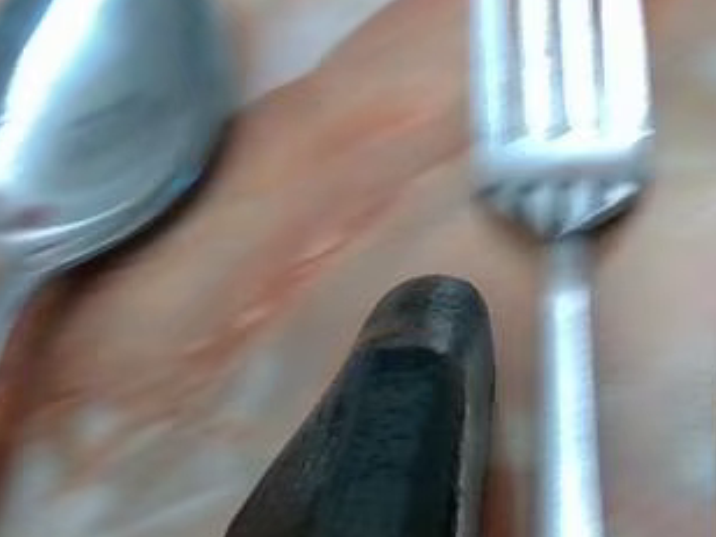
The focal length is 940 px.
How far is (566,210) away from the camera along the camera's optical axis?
11.7cm

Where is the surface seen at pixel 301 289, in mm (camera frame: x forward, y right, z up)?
(121, -7, -3)

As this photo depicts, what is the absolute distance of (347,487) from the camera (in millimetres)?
71

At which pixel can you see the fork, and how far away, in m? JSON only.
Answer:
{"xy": [563, 156], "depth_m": 0.122}

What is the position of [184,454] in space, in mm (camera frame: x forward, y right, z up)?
(109, -20, -22)

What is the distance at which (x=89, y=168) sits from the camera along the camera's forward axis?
131mm

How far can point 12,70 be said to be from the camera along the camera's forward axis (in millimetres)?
138

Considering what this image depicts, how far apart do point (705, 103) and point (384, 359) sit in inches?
2.55

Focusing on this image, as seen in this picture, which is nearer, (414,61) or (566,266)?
(566,266)

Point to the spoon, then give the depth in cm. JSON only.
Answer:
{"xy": [77, 112], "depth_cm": 13.3}

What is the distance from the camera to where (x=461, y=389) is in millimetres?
89

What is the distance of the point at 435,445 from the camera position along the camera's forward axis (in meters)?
0.078

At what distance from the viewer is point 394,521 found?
0.067m

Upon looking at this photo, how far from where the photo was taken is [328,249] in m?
0.124

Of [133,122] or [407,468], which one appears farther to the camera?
[133,122]

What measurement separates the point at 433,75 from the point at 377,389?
2.68 inches

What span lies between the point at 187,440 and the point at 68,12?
0.066 meters
